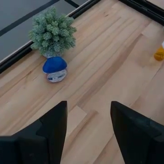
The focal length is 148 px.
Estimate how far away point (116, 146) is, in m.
0.408
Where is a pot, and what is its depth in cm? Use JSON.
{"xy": [52, 55], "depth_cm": 45.2}
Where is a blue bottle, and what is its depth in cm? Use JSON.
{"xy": [54, 68], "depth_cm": 40.8}
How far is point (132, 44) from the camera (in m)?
0.584
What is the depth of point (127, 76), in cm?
51.4
